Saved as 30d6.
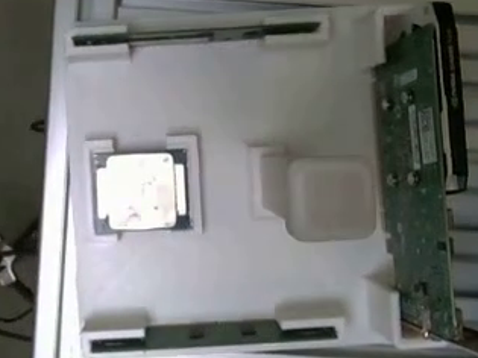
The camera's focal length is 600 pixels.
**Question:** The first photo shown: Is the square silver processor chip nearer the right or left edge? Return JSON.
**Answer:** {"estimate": "left"}

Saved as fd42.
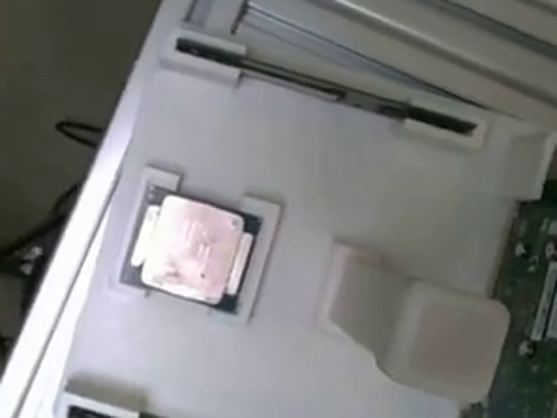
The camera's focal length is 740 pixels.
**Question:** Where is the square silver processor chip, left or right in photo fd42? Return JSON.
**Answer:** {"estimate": "left"}

